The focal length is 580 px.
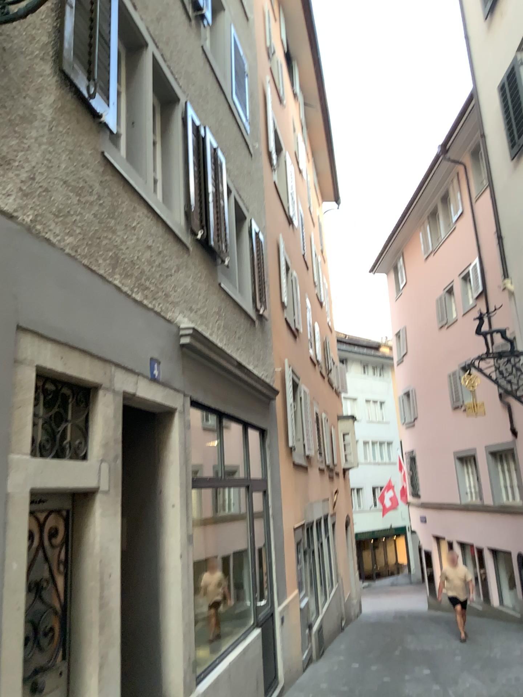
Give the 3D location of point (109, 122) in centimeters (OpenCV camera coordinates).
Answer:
(-98, -142, 370)

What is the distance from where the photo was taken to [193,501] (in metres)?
4.62

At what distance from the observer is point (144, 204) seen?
432 centimetres

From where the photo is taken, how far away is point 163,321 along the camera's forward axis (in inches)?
172

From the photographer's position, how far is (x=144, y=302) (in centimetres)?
410

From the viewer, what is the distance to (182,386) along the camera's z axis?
461 cm

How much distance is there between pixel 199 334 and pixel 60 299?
1927mm

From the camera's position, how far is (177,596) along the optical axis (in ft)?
14.2

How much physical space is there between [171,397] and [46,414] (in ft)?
4.55

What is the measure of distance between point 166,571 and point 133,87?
3.74 m

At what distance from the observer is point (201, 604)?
14.9ft

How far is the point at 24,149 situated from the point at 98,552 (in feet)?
7.06

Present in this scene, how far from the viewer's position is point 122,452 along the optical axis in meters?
4.43

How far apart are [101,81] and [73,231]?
1049 mm

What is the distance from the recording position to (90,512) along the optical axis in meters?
3.23

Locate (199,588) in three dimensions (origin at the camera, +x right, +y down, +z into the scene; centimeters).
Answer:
(-50, 189, 455)

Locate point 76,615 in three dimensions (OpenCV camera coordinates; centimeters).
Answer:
(-98, 142, 307)
